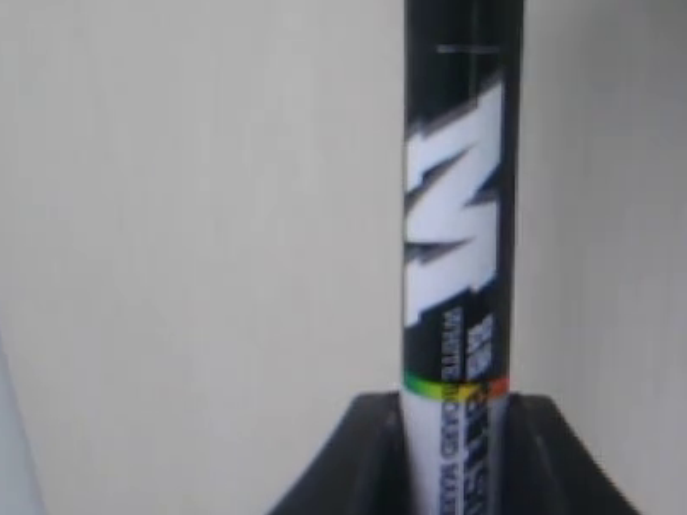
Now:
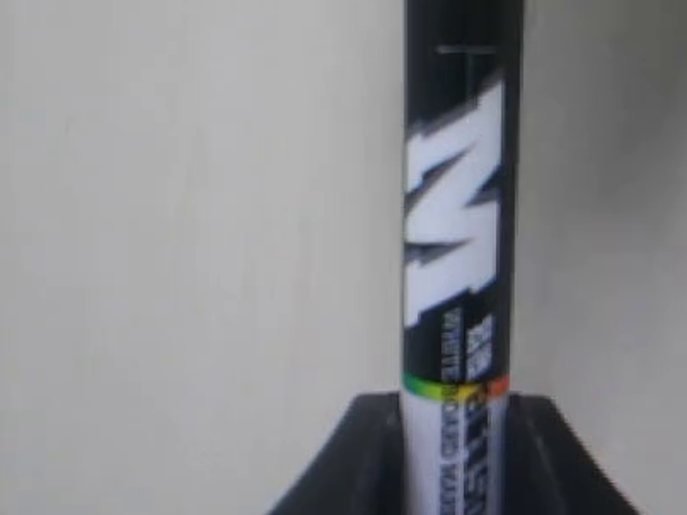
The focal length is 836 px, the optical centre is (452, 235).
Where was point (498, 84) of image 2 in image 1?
moved
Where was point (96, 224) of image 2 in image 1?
out of view
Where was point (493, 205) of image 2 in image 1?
moved
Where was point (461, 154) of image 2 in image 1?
moved
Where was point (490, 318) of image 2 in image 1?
moved
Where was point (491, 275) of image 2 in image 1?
moved
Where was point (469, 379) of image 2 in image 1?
moved
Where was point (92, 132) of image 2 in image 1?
out of view
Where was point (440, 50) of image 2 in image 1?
moved
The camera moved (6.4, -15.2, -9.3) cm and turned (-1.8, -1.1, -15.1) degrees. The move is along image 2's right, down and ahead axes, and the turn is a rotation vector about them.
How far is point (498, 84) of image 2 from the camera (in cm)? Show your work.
Same point in image 1: it moved, so can't triangulate
Depth by eye ~ 8.7 cm
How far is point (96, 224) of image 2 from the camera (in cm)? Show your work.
Same point in image 1: out of view, so can't triangulate
Depth by eye ~ 26.9 cm
